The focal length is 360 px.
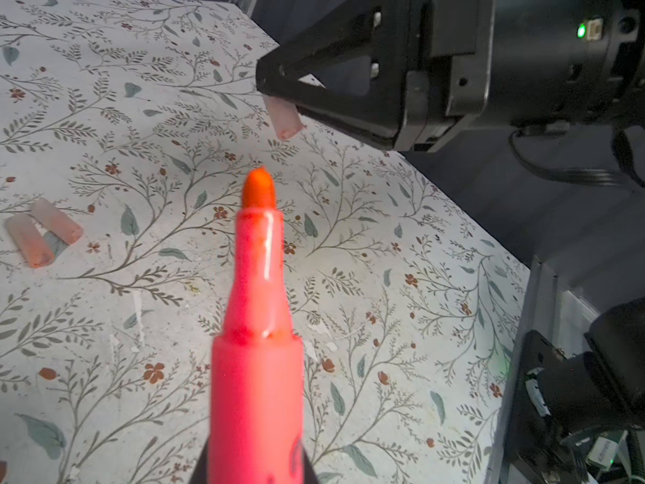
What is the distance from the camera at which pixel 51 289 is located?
0.694 feet

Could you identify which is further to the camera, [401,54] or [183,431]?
[183,431]

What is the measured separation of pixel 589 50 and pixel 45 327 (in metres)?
0.304

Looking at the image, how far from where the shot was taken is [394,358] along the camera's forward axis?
35.6cm

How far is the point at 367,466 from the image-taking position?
10.78 inches

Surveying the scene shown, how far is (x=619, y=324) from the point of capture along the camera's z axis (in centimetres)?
36.5

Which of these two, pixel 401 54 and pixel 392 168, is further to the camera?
pixel 392 168

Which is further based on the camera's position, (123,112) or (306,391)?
(123,112)

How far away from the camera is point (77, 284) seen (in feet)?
0.735

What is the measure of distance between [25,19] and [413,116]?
45.7 centimetres

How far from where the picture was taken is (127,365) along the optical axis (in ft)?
0.701

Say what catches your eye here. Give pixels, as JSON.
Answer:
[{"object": "pink pen", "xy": [256, 369]}]

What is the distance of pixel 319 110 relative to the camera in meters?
0.189

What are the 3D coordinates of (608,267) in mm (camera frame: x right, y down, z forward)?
(422, 37, 647)

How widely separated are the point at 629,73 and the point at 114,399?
29.1 cm

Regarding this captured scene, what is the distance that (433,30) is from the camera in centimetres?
15.0

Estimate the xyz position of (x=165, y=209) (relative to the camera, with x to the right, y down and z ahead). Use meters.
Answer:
(-0.143, -0.028, 0.306)

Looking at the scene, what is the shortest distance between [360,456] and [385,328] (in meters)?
0.125
